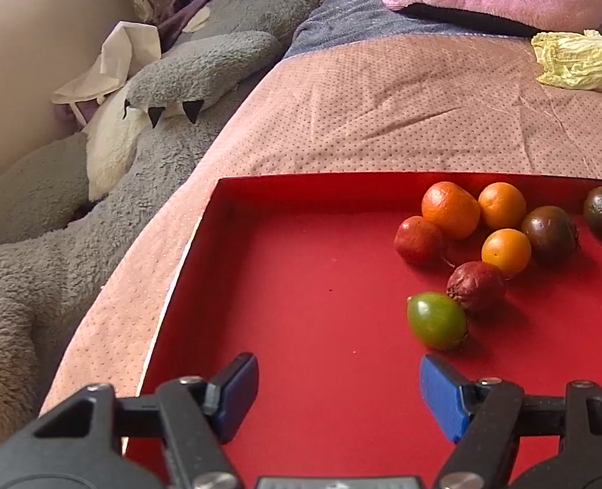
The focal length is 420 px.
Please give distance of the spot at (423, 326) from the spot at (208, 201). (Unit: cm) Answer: Roughly 16.2 cm.
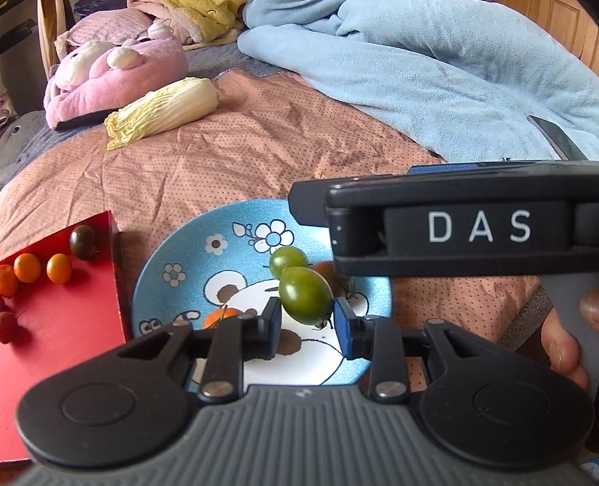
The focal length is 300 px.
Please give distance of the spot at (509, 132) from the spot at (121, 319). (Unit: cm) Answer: Roughly 47.3 cm.
